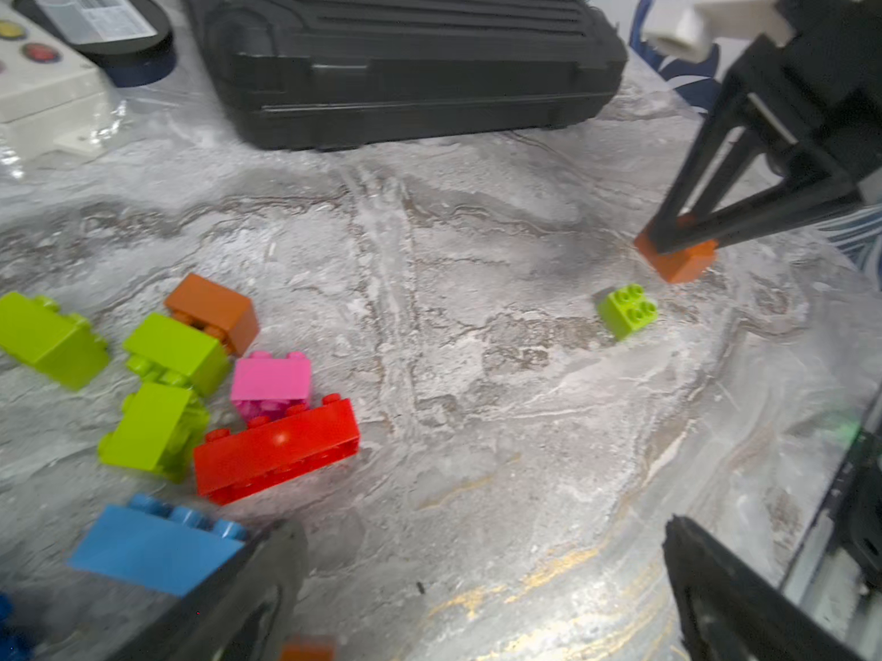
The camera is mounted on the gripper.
In the camera's view, which direction should the gripper travel to reach the orange lego brick at x=212, y=308, left or right?
Left.

In pixel coordinates with the origin at the top-left and y increasing downward, which has the larger y value: the orange lego brick at x=212, y=308 or the blue brick at x=151, y=551?
The blue brick.

